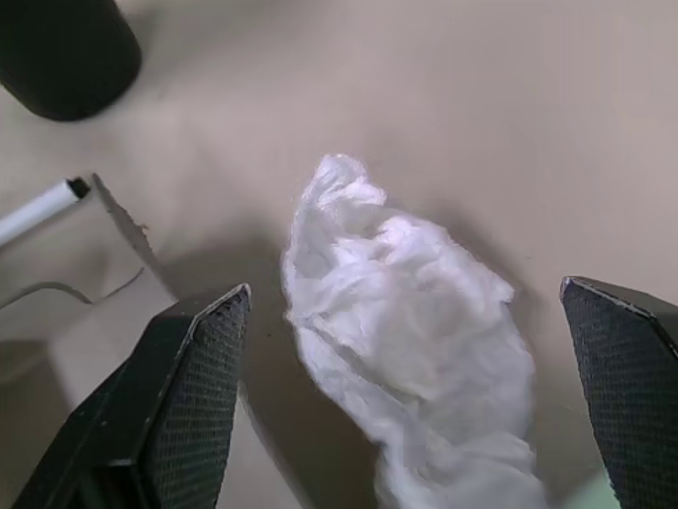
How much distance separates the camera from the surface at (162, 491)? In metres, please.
Depth: 0.061 m.

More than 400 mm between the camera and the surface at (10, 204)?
No.

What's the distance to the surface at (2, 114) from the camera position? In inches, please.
Approximately 10.5 in.

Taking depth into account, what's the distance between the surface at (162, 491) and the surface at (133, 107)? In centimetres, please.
About 22.7 cm.

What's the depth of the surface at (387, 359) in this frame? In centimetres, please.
Maybe 13.0 cm.

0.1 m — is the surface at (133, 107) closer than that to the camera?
No.

